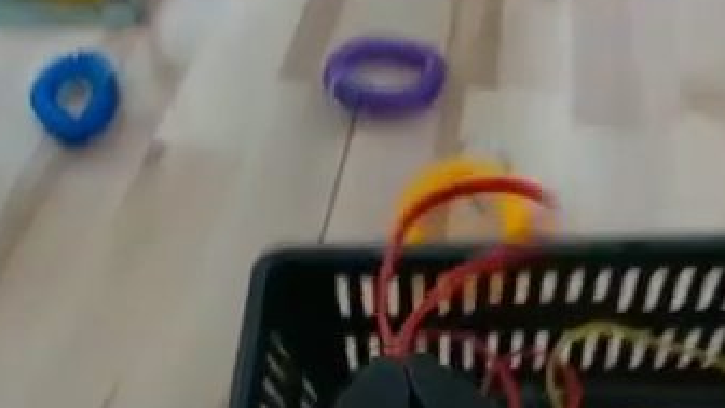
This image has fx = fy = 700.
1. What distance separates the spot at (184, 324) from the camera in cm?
24.1
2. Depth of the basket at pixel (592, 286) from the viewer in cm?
18.6
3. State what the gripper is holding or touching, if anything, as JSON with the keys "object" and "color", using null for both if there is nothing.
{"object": "thin flexible loop", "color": "red"}
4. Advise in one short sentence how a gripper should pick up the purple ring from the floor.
Pinch one side of the ring gently, with one finger inside the hole and the other outside.
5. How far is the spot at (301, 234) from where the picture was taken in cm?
26.5
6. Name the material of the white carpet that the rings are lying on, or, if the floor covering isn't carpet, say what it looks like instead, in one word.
Wood
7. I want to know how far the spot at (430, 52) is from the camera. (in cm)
32.4
